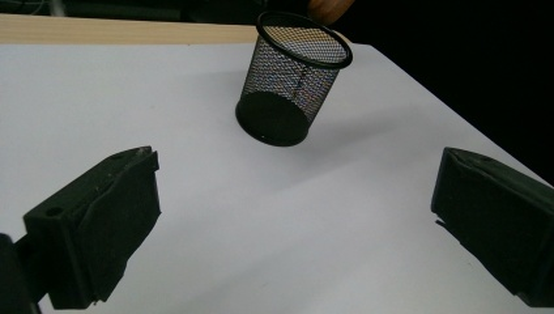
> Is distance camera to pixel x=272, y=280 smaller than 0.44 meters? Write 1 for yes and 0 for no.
1
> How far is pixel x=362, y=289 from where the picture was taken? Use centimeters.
21
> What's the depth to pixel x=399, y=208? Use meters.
0.28
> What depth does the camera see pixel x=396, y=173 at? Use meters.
0.32
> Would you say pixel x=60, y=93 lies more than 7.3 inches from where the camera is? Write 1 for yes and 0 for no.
1
